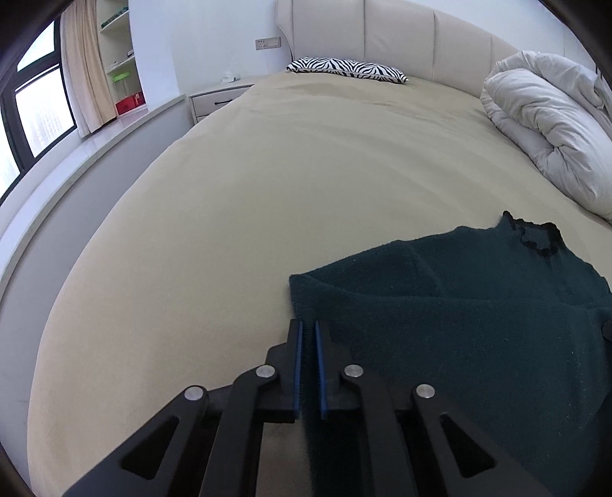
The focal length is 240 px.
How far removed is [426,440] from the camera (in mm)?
45

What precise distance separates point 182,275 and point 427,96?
2.948ft

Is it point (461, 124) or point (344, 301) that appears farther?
point (461, 124)

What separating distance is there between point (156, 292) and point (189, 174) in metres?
0.15

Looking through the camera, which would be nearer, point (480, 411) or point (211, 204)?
point (480, 411)

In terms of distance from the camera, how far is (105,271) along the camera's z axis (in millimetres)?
139

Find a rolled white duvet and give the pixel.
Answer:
(547, 126)

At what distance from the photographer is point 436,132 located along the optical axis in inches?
12.07

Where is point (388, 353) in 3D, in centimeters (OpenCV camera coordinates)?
(3.8, 4.1, 10.0)

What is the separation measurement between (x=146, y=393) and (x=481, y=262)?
218 mm

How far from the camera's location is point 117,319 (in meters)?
0.11

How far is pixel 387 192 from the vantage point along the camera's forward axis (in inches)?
7.29

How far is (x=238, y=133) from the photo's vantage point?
28.5cm

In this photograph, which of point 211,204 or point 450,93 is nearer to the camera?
point 211,204

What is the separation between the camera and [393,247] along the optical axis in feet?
0.44

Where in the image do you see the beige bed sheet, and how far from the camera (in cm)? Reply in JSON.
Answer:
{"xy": [268, 191], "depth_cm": 18.6}

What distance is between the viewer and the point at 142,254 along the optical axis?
5.84 inches

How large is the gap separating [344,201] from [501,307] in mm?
137

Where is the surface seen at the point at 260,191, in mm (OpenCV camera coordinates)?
(-39, -61, 186)

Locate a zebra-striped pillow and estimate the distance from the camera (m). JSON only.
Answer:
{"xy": [346, 70], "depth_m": 0.745}

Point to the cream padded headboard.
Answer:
(398, 38)
